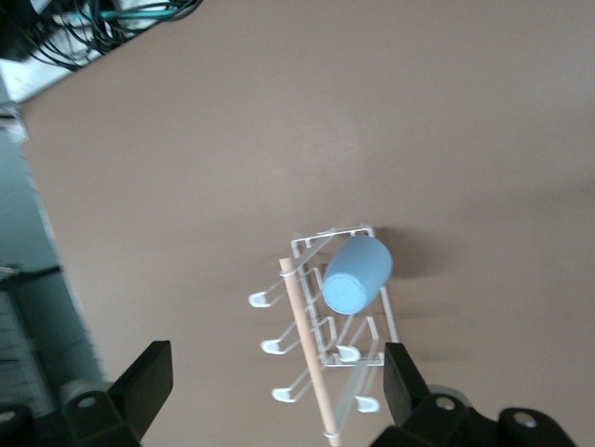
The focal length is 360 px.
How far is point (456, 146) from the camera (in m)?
0.477
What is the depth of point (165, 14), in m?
0.592
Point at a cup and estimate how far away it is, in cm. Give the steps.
Location: (358, 274)
Edge pixels: (331, 258), (379, 291)
Apparent size = sqrt((379 - 331)^2 + (291 - 258)^2) = 58 px
True size ≈ 6.9 cm
Depth = focal length * true size / apparent size = 360 * 6.9 / 58 = 42.8 cm
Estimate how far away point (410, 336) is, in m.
0.564
